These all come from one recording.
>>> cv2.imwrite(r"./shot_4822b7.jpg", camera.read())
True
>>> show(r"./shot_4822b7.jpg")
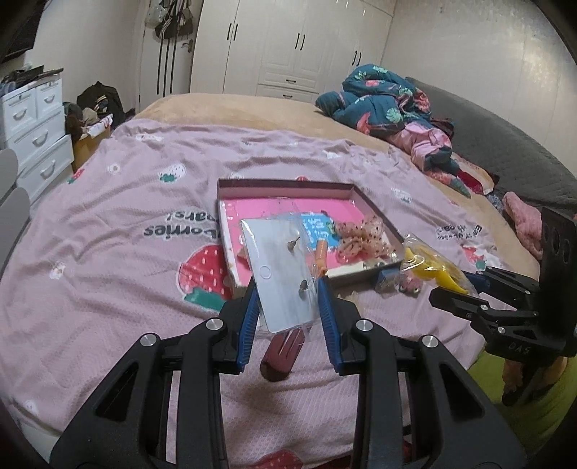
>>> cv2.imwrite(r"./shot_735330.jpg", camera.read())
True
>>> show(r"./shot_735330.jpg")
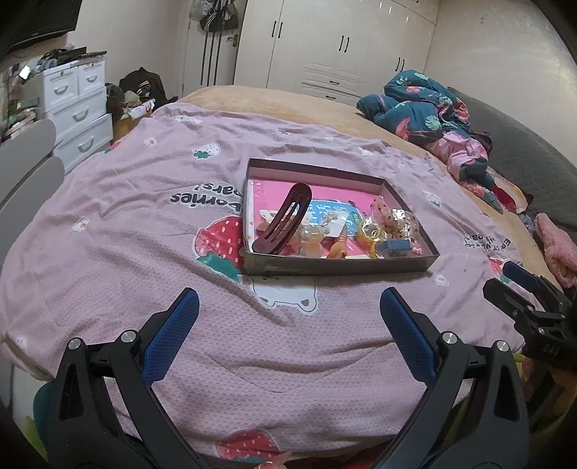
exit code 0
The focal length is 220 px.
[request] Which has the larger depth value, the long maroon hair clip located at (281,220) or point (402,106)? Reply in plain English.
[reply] The farther one is point (402,106).
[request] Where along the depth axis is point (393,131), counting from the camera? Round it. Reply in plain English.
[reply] That's 115 centimeters.
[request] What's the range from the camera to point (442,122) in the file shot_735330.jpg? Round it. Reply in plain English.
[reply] Somewhere near 97 centimeters.
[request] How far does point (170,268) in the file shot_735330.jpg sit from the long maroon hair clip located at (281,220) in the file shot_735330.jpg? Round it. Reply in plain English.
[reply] That's roughly 15 centimeters.
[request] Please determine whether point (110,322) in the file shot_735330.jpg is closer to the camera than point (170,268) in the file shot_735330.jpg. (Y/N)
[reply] Y
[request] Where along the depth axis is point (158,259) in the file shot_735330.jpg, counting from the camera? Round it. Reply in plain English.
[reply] Depth: 23 centimeters.
